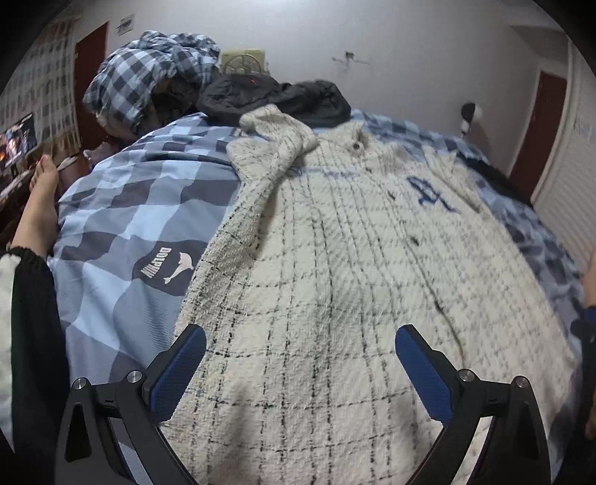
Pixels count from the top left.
<question>The spot at <444, 182> nearer to the lens than the shirt near <335, 261>?</question>
<answer>No</answer>
<question>Out of the spot at <334, 321> and the spot at <453, 132>, which one is the farther away?</question>
<answer>The spot at <453, 132></answer>
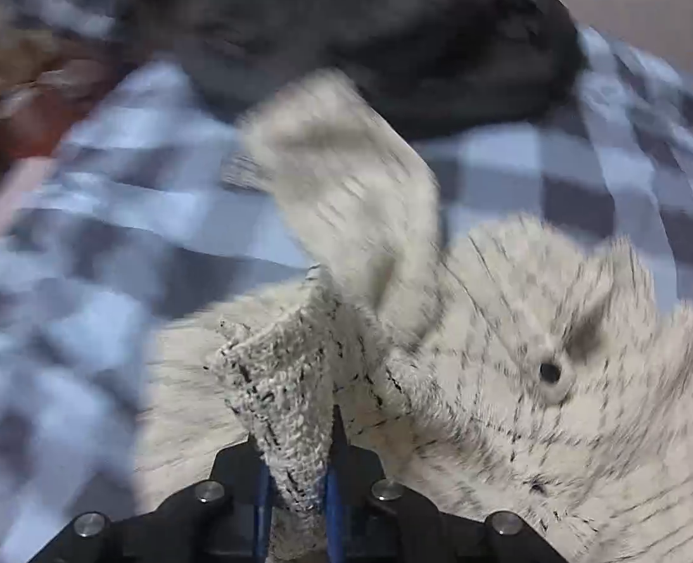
<question>The spot at <245, 467> nearer to the lens than the spot at <474, 12>?</question>
<answer>Yes</answer>
<question>Out of the spot at <569, 213> and the spot at <412, 105>, which one is the farther away?</question>
<answer>The spot at <412, 105></answer>
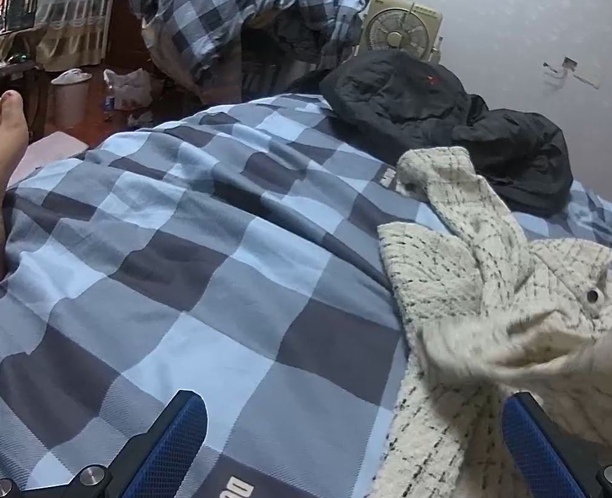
<question>The bed near <203, 266> nearer to the lens than the cream checked garment near <474, 494>?</question>
<answer>No</answer>
<question>Out of the spot at <53, 449> and the spot at <241, 28>, which one is the farther away?</question>
<answer>The spot at <241, 28></answer>
